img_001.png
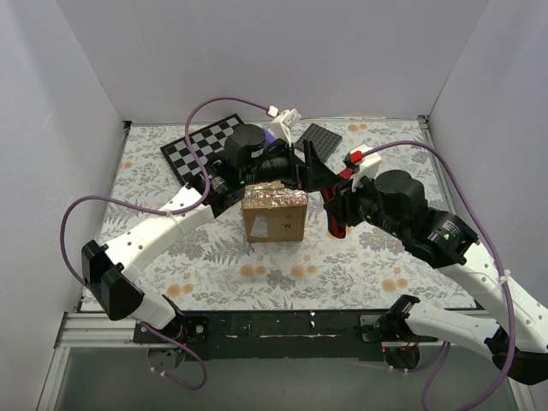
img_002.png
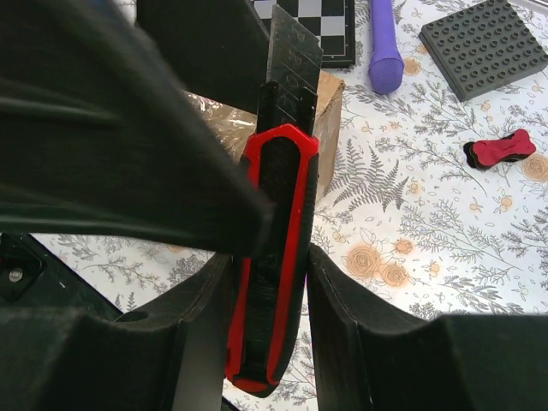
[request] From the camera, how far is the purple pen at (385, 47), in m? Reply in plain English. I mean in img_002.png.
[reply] Its depth is about 0.46 m.
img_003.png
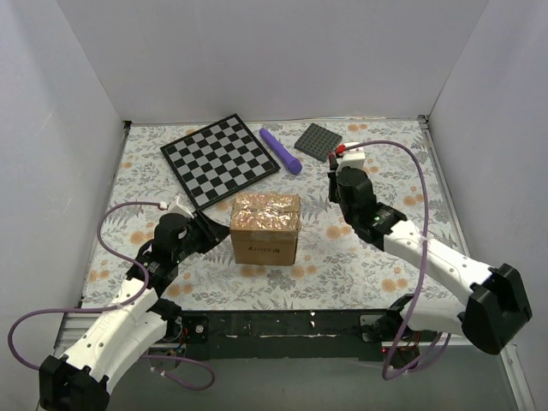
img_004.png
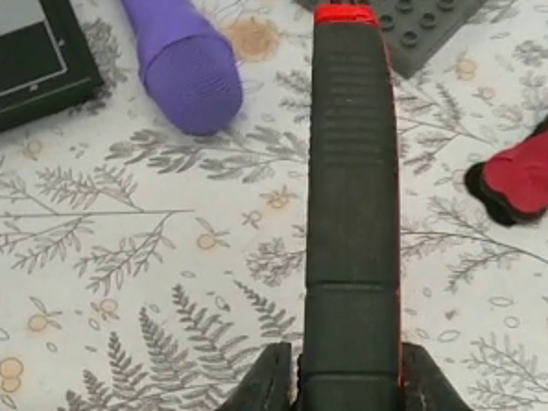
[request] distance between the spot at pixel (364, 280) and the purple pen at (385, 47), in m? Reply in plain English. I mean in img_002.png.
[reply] Around 0.32 m.
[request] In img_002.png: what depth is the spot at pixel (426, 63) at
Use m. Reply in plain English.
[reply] The depth is 0.50 m.
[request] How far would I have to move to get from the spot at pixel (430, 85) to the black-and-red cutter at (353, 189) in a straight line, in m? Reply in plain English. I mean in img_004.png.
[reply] ~0.29 m
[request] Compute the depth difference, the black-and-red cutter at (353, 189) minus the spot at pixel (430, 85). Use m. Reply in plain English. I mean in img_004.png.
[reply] Estimated -0.27 m.
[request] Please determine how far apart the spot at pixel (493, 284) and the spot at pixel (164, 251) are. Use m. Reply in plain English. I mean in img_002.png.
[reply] About 0.43 m.
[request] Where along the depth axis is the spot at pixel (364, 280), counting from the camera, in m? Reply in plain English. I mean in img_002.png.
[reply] Depth: 0.43 m.
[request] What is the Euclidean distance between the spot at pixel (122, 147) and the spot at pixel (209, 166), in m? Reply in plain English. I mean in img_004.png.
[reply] The distance is about 0.05 m.
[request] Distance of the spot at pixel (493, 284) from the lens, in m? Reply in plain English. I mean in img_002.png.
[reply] Somewhere near 0.41 m.
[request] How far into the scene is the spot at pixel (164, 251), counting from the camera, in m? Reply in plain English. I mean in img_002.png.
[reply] Somewhere near 0.46 m.
